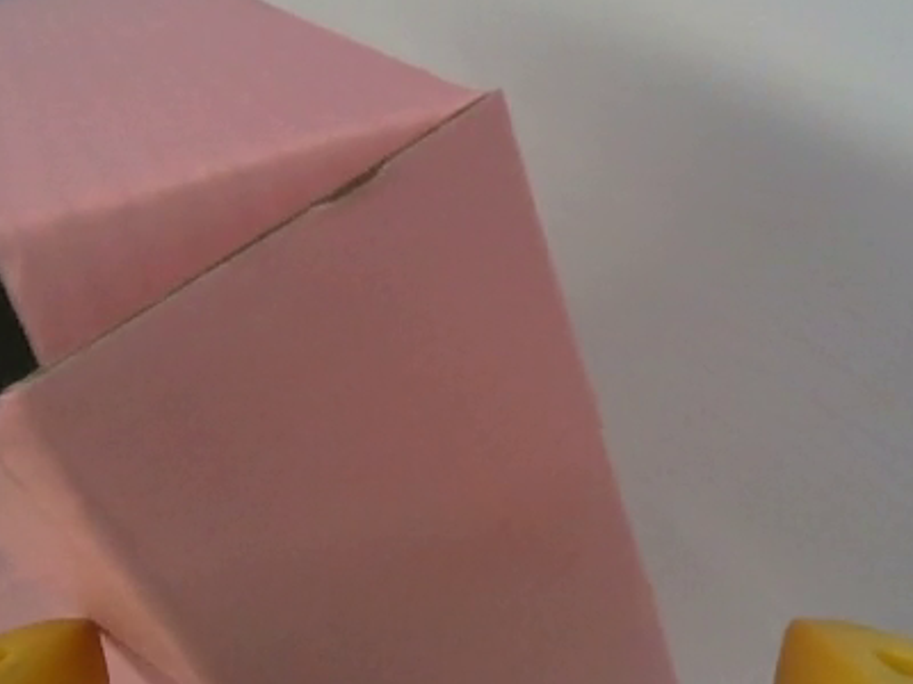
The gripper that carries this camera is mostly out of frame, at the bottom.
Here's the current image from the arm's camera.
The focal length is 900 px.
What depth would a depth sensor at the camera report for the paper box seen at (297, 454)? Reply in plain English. 2.9 inches.
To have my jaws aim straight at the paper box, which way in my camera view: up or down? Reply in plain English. I'd say up.
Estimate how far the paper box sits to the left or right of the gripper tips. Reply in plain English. Close to 0.5 inches left.
